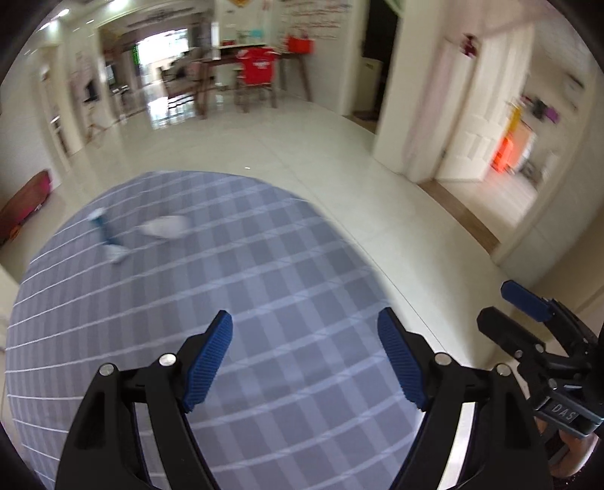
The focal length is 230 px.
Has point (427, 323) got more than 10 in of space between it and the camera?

Yes

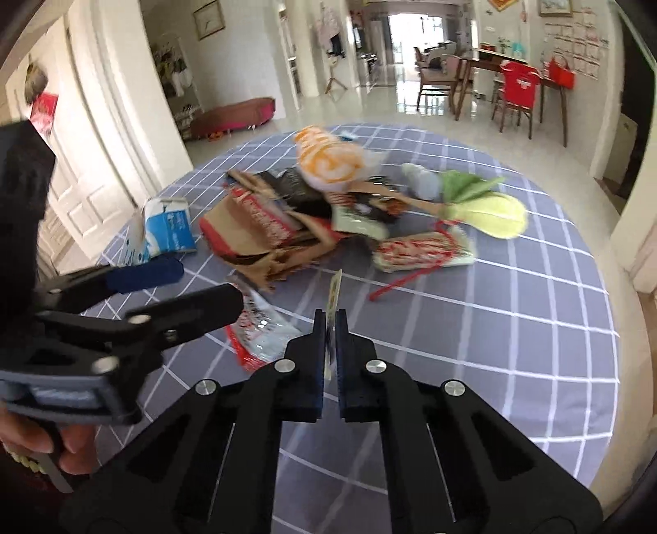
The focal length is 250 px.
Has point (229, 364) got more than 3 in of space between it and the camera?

Yes

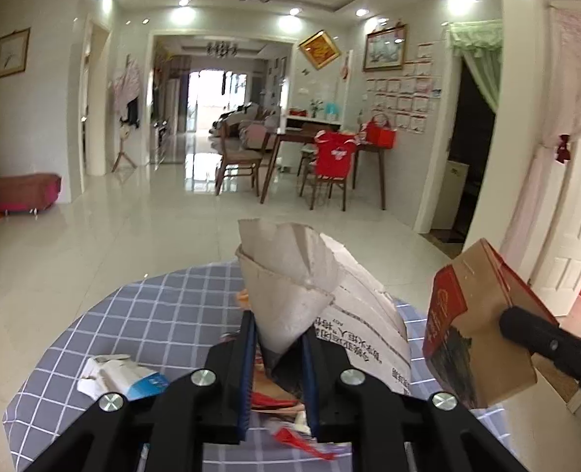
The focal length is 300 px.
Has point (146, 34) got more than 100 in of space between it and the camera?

Yes

